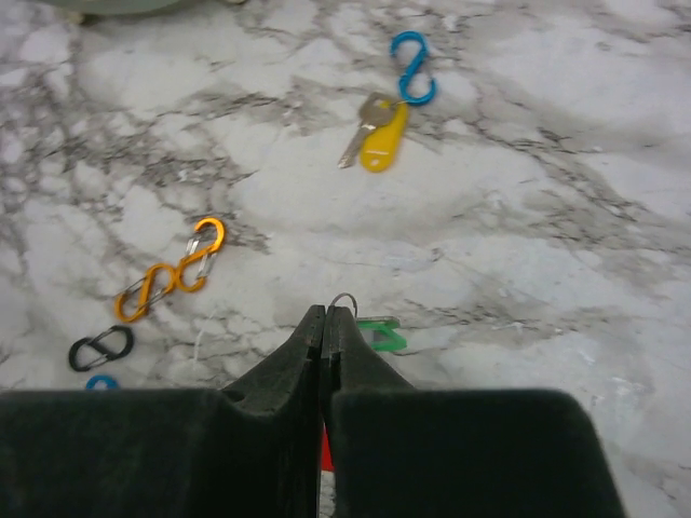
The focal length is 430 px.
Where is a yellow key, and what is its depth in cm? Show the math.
Location: (380, 146)
Opposite edges: (373, 132), (400, 141)
Span in pixels = √((400 - 373)² + (141 - 132)²) = 28 px
Actual span ≈ 1.8 cm
Depth = focal length · actual span / span in pixels = 430 · 1.8 / 28 = 27.6 cm
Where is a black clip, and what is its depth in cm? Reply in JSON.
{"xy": [106, 355], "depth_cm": 28.2}
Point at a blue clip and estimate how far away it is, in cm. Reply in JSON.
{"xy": [411, 35], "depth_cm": 26.8}
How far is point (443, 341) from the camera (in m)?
0.231
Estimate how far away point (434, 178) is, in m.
0.250
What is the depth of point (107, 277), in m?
0.298
